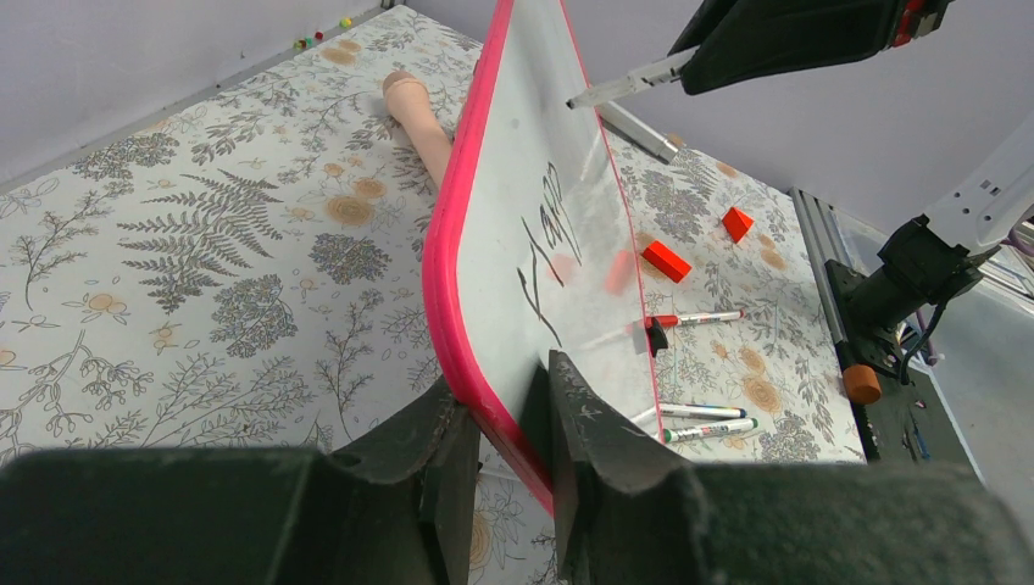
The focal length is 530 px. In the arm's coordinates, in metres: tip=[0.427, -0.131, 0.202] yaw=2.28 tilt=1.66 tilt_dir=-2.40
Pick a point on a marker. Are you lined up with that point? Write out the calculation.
Marker: pixel (716, 429)
Spot straight below the gripper: (511, 363)
Error right in the image ≈ 0.238 m
Error up in the image ≈ 0.137 m (measured parallel to the ground, though from here the point appears below the landing spot)
Image right, in the arm's axes = (cos(yaw), sin(yaw)) = (cos(2.28), sin(2.28)) = (-0.651, 0.759)
Image up, in the arm's axes = (-sin(yaw), cos(yaw)) = (-0.759, -0.651)
Move = error right · image right + error up · image up = 0.238 · (-0.651, 0.759) + 0.137 · (-0.759, -0.651) = (-0.259, 0.091) m
New position = tip + move = (0.427, -0.131) + (-0.259, 0.091) = (0.168, -0.040) m
Distance to move = √((-0.259)² + 0.091²) = 0.275 m
Lined up (within 0.02 m)? 0.275 ≥ 0.02, so no
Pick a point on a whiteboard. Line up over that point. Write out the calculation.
Whiteboard: pixel (533, 287)
Spot straight below the gripper: (511, 363)
Error right in the image ≈ 0.003 m
Error up in the image ≈ 0.021 m
Image right, in the arm's axes = (cos(yaw), sin(yaw)) = (cos(2.28), sin(2.28)) = (-0.651, 0.759)
Image up, in the arm's axes = (-sin(yaw), cos(yaw)) = (-0.759, -0.651)
Move = error right · image right + error up · image up = 0.003 · (-0.651, 0.759) + 0.021 · (-0.759, -0.651) = (-0.018, -0.011) m
New position = tip + move = (0.427, -0.131) + (-0.018, -0.011) = (0.409, -0.142) m
Distance to move = √((-0.018)² + (-0.011)²) = 0.021 m
Already lined up (within 0.02 m)? 0.021 ≥ 0.02, so no
